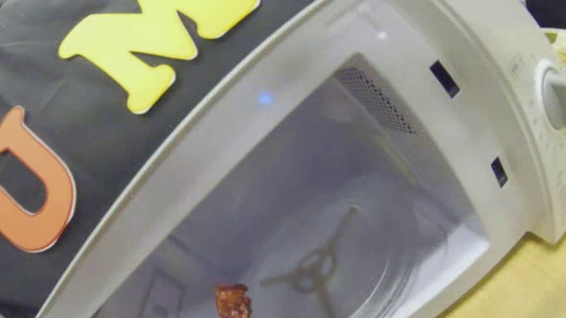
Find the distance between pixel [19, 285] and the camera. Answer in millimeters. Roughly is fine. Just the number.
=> 478
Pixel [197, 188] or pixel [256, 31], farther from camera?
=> pixel [256, 31]
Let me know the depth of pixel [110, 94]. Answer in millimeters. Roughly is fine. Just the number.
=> 515
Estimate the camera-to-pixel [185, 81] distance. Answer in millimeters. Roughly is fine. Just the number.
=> 538
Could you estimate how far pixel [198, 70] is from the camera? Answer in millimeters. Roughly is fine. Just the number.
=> 540
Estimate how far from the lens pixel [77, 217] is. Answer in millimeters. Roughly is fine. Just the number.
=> 512
